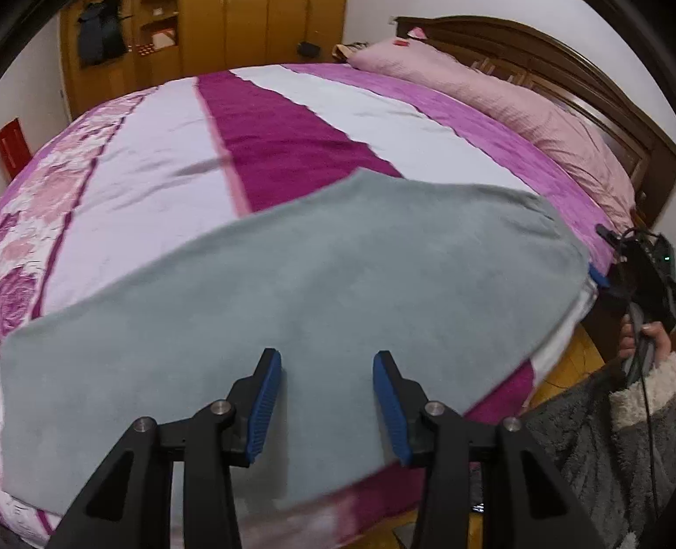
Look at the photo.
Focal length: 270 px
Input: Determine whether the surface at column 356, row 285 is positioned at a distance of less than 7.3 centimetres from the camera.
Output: Nope
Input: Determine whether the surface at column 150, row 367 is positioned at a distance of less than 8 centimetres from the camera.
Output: Nope
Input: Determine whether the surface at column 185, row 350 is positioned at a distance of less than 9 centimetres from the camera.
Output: Nope
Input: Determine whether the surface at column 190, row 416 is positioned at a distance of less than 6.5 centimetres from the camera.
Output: Nope
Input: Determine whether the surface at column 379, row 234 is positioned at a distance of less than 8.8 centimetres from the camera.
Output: Nope
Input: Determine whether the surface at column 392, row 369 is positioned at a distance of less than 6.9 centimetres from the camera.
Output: Nope
